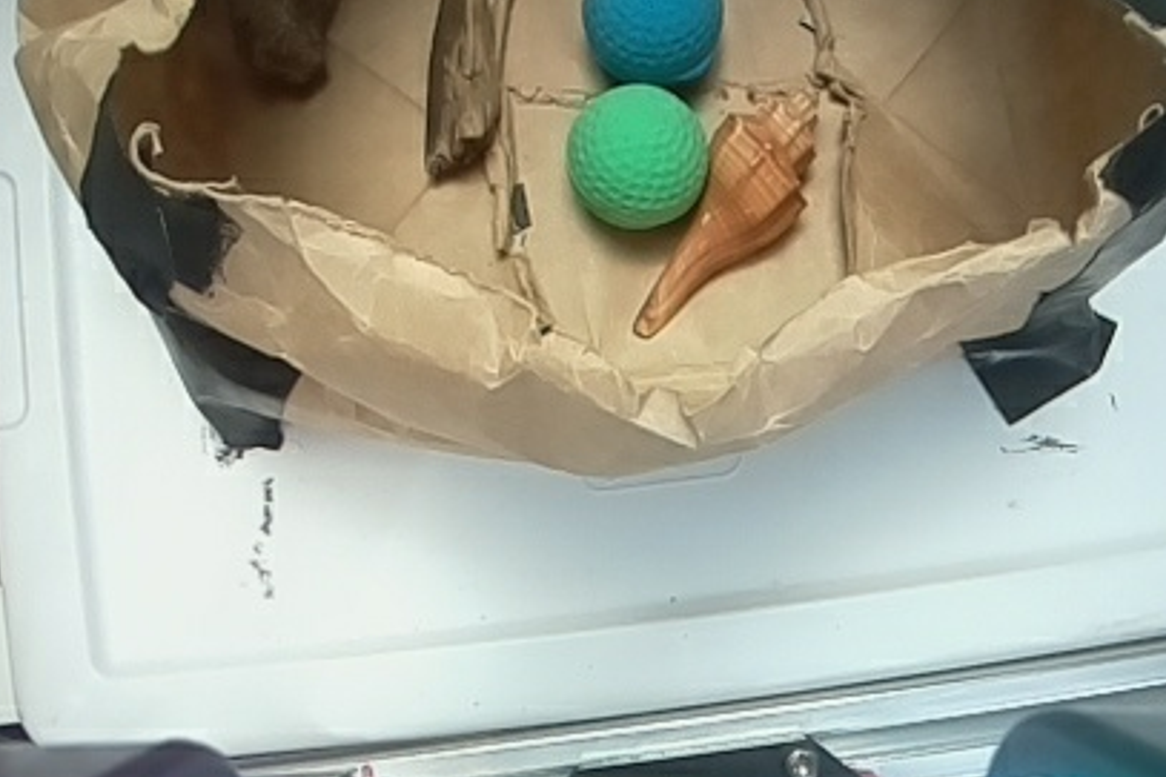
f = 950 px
I need the width of the green ball at (634,156). In cm, please.
4.0
The blue ball at (654,12) is how far from the camera? In cm, please.
25.9
Estimate, in the real 3D scene, the distance from the shell at (740,213) to the green ball at (634,156). In cm, please.
3.5
